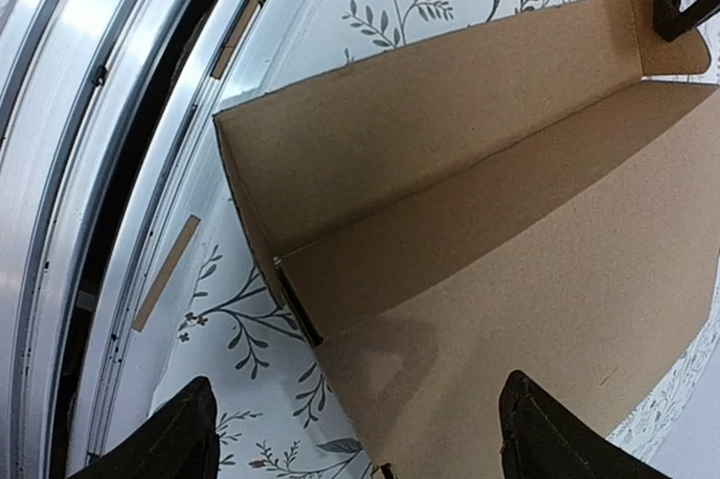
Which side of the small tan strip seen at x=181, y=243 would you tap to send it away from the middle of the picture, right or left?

Right.

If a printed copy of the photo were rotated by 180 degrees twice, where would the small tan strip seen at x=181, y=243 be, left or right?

Left.

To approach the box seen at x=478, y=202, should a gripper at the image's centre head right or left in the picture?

Right.

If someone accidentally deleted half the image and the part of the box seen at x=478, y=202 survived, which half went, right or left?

Left.

